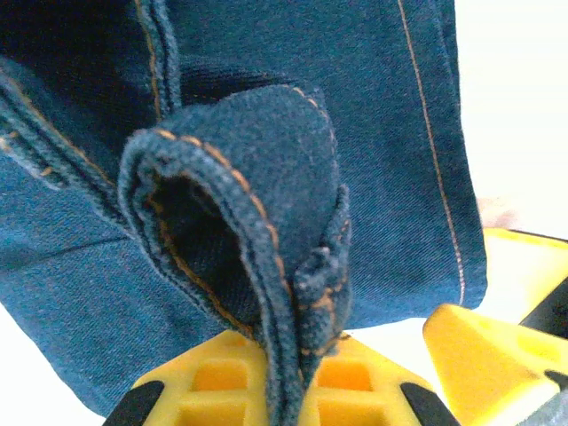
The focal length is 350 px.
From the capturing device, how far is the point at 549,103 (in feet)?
0.609

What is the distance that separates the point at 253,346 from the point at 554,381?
7.5 cm

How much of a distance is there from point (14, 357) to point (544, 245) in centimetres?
33.2

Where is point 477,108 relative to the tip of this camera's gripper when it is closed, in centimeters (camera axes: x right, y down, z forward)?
(10.6, -9.1, 9.1)

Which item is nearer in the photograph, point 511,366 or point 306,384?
point 306,384

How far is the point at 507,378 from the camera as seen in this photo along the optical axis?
0.093 metres

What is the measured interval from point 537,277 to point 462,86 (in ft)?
0.360

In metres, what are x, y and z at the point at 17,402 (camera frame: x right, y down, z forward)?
(-0.187, 0.134, 0.248)

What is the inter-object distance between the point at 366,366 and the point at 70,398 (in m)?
0.267

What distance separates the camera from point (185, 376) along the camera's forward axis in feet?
0.214

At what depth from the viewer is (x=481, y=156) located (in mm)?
195

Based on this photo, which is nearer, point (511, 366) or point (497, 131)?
point (511, 366)

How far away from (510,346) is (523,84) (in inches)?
5.83

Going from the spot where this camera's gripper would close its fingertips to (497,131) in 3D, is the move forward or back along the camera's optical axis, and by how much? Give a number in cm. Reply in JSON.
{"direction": "forward", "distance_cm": 9.6}

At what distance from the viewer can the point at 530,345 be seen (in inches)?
3.98

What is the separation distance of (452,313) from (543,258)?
10.8cm

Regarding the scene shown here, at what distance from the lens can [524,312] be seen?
0.634 feet

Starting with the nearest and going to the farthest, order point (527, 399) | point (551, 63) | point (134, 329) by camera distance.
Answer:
point (527, 399) → point (134, 329) → point (551, 63)

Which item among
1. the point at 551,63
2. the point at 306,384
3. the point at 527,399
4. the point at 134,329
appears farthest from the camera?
the point at 551,63

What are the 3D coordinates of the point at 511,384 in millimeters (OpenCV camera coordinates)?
(62, 45, 92)

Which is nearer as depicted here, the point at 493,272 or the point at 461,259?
the point at 461,259

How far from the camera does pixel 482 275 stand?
163 millimetres

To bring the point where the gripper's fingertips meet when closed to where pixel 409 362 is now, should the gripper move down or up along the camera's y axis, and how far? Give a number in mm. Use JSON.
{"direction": "down", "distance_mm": 72}

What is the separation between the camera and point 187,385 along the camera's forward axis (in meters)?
0.062

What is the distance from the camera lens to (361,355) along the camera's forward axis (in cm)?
7.3

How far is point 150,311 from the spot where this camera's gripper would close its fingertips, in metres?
0.081

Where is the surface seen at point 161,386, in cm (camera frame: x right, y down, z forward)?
(-2.1, 3.0, 6.2)
